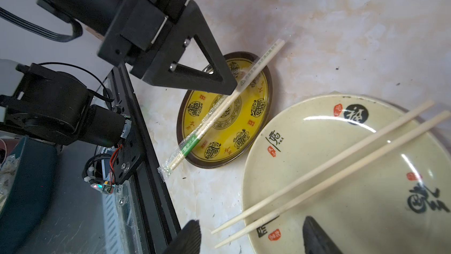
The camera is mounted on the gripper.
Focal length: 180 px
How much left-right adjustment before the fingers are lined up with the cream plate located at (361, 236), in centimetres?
7.9 cm right
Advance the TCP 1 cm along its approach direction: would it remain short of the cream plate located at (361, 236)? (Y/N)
Y
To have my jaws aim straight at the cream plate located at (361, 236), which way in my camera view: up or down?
down
